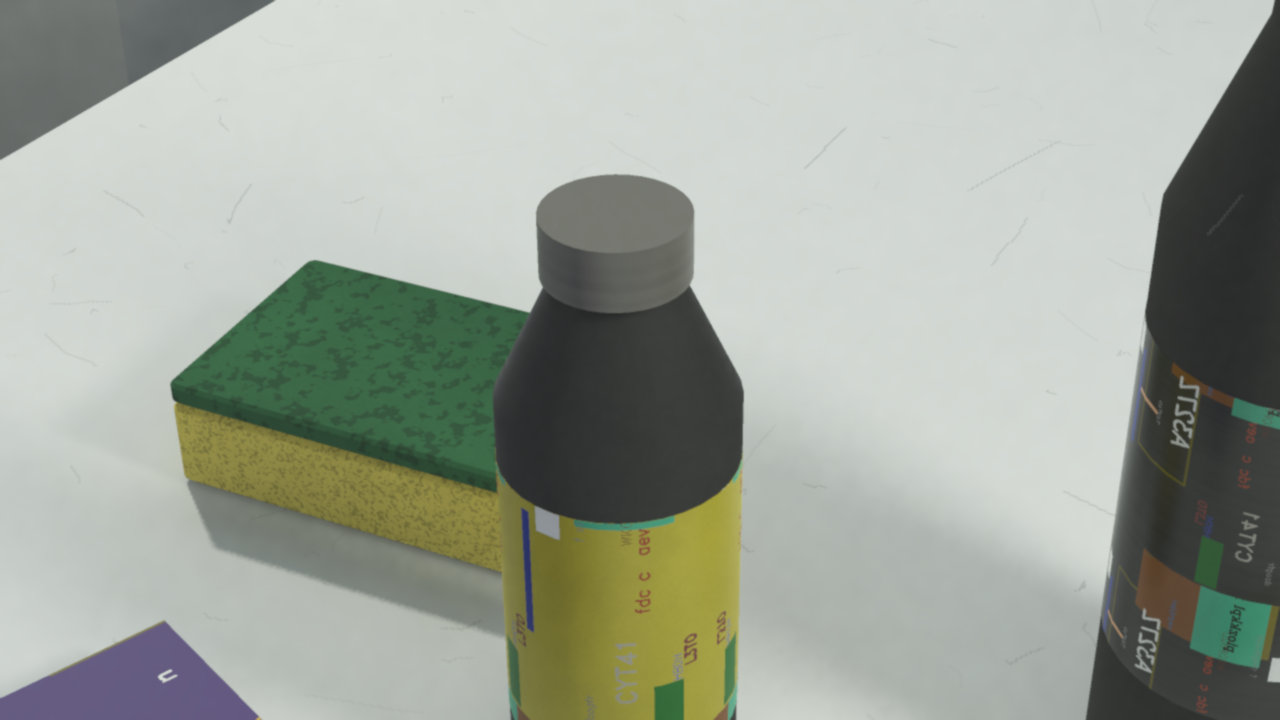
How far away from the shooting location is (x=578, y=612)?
1.395 feet

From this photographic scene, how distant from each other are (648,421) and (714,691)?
7.4 cm

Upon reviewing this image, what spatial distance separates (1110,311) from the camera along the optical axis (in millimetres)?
624

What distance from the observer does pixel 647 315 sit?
0.40 metres

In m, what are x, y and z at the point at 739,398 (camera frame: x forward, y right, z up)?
(0.420, 0.020, -0.008)

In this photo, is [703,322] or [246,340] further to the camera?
[246,340]

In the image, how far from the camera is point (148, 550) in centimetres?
53.4

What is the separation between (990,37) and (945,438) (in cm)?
25.5

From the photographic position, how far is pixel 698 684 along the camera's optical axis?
0.44m

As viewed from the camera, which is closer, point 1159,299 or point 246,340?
point 1159,299

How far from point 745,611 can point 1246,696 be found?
0.13 meters

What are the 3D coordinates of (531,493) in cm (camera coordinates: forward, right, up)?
(41.5, -2.1, -2.6)

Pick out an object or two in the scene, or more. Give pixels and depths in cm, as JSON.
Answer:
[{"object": "sponge", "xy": [357, 408], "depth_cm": 53.0}]

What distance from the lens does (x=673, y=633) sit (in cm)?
43.0

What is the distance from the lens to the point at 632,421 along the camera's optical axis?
402 millimetres

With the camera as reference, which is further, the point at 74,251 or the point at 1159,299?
the point at 74,251

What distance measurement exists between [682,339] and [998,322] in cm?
23.5

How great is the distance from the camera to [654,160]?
2.308 feet
